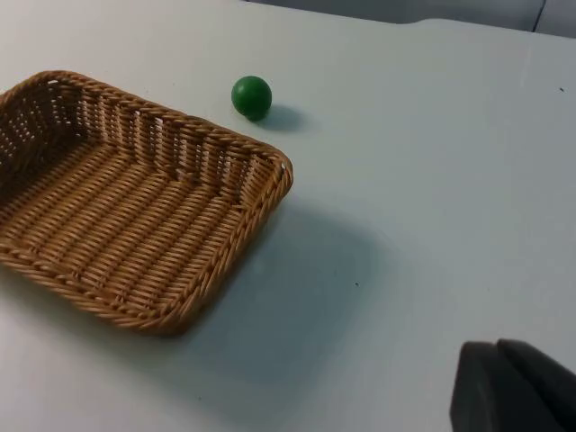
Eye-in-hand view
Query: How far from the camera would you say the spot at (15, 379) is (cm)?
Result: 40.4 centimeters from the camera.
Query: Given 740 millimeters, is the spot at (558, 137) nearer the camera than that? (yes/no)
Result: yes
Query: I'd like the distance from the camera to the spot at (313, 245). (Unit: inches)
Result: 19.1 inches or so.
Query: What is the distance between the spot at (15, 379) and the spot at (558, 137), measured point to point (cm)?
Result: approx 55.0 centimeters
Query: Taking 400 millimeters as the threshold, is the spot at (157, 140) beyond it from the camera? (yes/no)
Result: yes
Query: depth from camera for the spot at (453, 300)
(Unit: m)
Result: That's 0.448 meters.
